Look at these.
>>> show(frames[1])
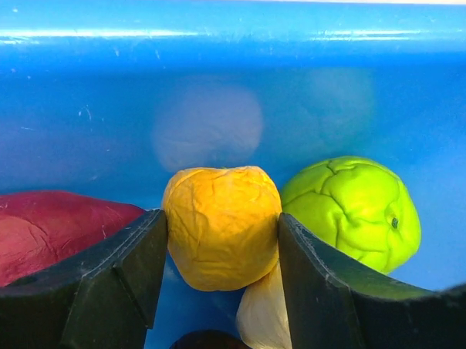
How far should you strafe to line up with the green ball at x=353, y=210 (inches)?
2.3 right

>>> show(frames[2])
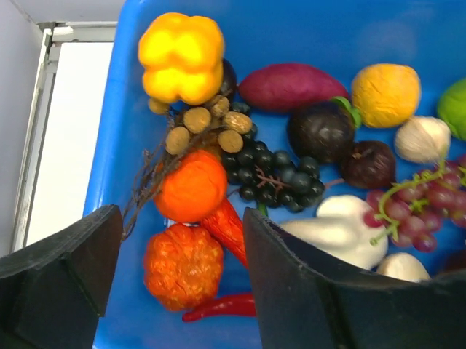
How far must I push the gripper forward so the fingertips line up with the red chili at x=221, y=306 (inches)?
0.3

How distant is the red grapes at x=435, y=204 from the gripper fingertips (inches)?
10.0

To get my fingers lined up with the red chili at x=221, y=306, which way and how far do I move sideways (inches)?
1.2 right

